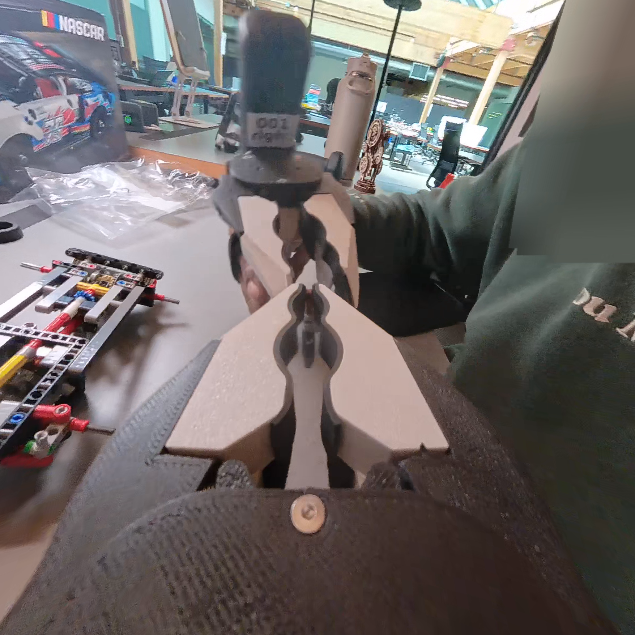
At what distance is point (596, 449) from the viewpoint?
0.183 m

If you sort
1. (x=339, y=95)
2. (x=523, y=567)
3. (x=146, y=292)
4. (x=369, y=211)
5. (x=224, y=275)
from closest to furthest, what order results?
(x=523, y=567) < (x=146, y=292) < (x=369, y=211) < (x=224, y=275) < (x=339, y=95)

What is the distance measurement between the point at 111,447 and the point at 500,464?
0.275ft

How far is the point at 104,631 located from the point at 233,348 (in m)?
0.063

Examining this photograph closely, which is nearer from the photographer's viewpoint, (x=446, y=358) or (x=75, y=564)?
(x=75, y=564)

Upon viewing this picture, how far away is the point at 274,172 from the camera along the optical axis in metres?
0.218

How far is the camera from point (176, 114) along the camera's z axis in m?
1.004

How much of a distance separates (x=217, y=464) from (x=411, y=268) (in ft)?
1.334

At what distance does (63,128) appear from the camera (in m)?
0.463

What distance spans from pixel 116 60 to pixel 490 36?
18.044 ft

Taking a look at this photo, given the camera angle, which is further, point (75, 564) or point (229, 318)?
point (229, 318)

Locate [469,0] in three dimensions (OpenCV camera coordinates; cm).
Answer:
(235.1, -494.5, 456.2)

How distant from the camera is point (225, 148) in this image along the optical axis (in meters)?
0.747

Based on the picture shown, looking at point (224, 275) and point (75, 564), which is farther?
point (224, 275)

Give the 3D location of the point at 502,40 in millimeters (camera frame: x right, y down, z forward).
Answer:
(2920, -4418, 4682)

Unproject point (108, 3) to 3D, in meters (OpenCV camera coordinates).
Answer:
(-2.778, -4.156, 3.731)

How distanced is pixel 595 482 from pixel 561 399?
51 millimetres

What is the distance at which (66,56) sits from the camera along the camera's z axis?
43.6cm

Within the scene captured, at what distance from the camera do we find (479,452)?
6.5cm

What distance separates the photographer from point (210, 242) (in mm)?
467

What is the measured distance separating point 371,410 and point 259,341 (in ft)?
0.139

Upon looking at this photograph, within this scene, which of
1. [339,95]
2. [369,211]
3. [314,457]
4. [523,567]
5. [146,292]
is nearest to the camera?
[523,567]

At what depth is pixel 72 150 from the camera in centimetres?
48.8
